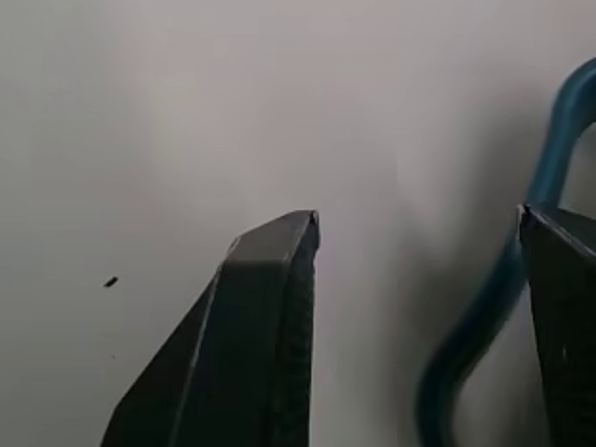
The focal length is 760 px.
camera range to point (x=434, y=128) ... 14.8 centimetres.
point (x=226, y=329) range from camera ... 7.1 centimetres.
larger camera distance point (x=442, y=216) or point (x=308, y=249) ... Point (x=442, y=216).
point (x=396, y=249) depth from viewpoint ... 14.0 centimetres.
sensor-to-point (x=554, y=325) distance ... 8.4 centimetres.
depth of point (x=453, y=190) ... 14.3 centimetres.
